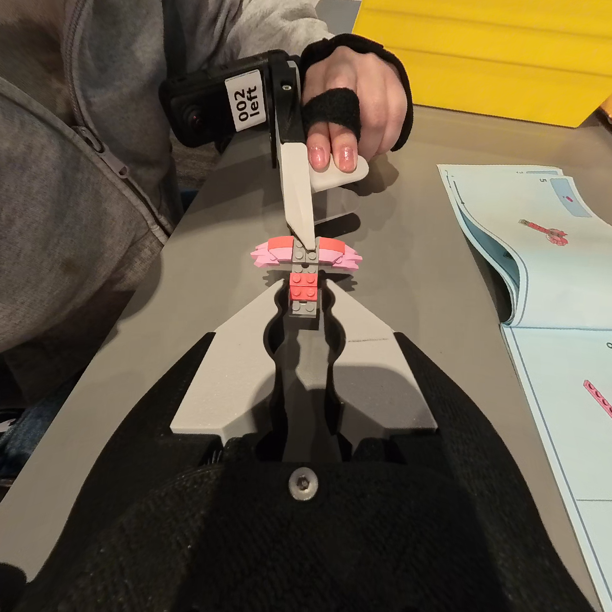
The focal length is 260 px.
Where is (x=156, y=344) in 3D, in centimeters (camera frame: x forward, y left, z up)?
(17.3, 10.1, -2.6)

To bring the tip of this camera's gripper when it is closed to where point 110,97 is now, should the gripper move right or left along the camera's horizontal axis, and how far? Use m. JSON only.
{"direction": "left", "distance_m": 0.126}

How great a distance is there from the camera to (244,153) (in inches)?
10.70

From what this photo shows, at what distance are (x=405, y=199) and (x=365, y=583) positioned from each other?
0.264 meters

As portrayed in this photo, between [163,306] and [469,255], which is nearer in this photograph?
[163,306]

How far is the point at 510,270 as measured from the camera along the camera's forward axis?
0.604 ft

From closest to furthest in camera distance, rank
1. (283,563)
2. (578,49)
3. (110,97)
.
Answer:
(283,563)
(110,97)
(578,49)

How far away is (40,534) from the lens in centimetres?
12.7

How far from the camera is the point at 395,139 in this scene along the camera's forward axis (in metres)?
0.202

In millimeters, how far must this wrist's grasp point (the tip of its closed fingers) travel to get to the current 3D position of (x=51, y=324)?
167

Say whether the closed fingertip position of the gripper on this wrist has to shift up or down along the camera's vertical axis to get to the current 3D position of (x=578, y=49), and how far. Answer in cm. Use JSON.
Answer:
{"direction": "up", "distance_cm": 23.3}

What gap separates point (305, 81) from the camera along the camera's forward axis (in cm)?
19.1

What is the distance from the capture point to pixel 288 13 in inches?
10.33

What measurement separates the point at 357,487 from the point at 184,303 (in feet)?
0.572

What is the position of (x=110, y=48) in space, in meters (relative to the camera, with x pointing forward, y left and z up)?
(0.167, 0.127, 0.168)

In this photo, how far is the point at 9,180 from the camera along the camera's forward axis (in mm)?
121

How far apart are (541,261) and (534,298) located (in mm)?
27

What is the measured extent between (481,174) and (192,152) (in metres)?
1.540

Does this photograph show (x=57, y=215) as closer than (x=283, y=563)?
No

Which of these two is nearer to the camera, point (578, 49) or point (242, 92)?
point (242, 92)

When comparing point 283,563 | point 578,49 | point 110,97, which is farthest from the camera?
point 578,49

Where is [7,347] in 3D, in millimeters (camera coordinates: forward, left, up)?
(150, 175, -25)

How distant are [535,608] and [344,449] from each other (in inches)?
4.61

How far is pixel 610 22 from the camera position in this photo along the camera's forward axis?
0.228 metres

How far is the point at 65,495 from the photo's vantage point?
13.4 cm

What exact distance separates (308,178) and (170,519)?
0.160 meters

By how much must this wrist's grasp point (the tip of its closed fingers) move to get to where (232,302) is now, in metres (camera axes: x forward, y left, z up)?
(0.036, 0.054, -0.011)
